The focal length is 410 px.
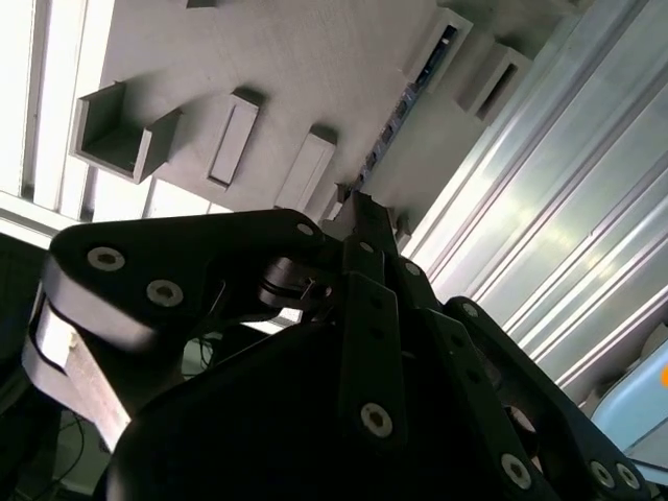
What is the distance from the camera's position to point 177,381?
73mm

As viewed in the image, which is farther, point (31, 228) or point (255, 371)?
point (31, 228)

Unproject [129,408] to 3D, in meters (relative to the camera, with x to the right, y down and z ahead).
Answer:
(-0.032, 0.025, 0.064)

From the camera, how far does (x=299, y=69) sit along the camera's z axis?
22.1cm

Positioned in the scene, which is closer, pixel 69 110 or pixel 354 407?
pixel 354 407

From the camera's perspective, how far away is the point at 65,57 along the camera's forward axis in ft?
0.752

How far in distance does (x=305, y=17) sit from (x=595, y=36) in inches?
5.94

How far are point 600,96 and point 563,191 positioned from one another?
0.058 m

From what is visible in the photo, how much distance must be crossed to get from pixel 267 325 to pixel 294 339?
0.249 m

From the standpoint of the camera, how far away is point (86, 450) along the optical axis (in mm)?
1635

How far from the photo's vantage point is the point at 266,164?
0.250m

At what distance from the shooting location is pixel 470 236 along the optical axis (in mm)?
279

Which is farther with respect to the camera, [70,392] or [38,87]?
[38,87]

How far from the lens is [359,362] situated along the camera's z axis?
74mm

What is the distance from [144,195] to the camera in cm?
27.4

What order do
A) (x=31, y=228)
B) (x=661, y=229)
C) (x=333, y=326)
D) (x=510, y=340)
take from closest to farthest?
(x=333, y=326), (x=510, y=340), (x=661, y=229), (x=31, y=228)

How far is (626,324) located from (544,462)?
28.5 cm

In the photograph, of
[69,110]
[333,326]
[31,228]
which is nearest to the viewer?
[333,326]

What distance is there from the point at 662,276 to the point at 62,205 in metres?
0.420

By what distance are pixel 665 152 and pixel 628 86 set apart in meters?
0.051

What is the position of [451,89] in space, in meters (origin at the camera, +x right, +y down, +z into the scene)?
(0.064, -0.086, 0.223)

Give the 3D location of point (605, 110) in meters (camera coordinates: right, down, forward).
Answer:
(0.155, -0.078, 0.232)

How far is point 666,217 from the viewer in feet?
0.868
